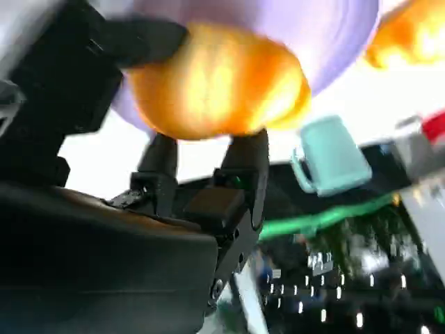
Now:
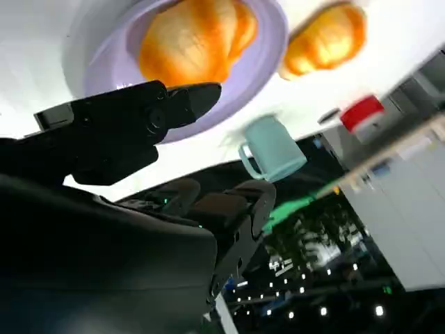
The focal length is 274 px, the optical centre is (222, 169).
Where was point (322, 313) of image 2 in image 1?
[358, 321]
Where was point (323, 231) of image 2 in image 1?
[372, 237]
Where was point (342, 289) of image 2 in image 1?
[384, 300]
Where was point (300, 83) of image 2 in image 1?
[380, 80]
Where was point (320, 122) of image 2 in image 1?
[396, 127]
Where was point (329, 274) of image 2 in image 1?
[371, 283]
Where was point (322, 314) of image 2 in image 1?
[358, 322]
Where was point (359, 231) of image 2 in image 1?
[414, 243]
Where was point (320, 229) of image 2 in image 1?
[369, 234]
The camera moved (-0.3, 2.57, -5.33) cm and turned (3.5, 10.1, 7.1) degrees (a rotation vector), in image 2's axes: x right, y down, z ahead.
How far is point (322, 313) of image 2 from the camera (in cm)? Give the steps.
In image 1: (358, 321)
Lens distortion: small
Without the rotation = (358, 321) rotated by (-3.5, -10.1, -7.1) degrees = (323, 317)
Parallax in y = 317 - 313 = 4 px, too small to triangulate
Depth by eye ≈ 398.3 cm
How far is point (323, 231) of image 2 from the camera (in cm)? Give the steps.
In image 1: (372, 237)
Lens distortion: small
Without the rotation = (372, 237) rotated by (-3.5, -10.1, -7.1) degrees = (323, 234)
Parallax in y = 234 - 231 = 3 px, too small to triangulate
Depth by eye ≈ 383.4 cm
